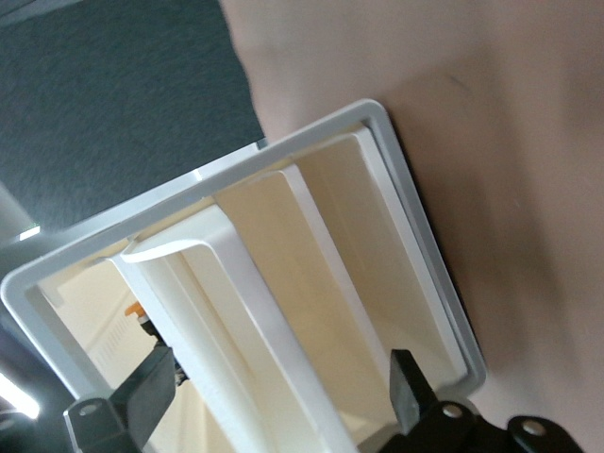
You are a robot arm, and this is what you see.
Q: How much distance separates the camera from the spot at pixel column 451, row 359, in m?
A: 0.343 meters.
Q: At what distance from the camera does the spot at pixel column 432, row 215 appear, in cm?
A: 30.3 centimeters.
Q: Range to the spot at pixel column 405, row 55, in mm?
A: 239 millimeters.
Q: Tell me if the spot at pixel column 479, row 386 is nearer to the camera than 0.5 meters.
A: Yes.
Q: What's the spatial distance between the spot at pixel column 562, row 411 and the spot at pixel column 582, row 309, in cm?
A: 11.1 centimeters.
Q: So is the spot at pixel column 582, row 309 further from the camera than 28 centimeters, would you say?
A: No.
